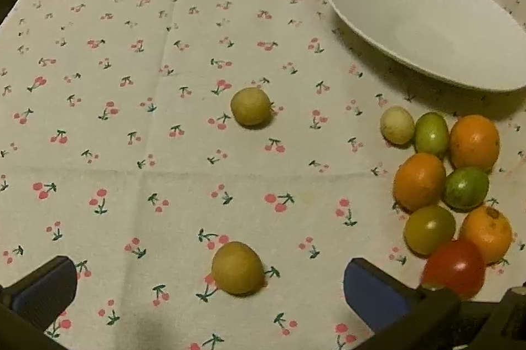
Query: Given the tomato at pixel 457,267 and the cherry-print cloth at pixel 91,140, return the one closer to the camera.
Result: tomato
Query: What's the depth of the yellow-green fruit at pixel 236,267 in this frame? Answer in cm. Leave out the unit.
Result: 20.4
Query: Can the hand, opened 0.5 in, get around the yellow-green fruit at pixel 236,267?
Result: no
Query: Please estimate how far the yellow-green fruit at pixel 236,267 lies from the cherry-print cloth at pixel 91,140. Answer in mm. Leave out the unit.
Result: 141
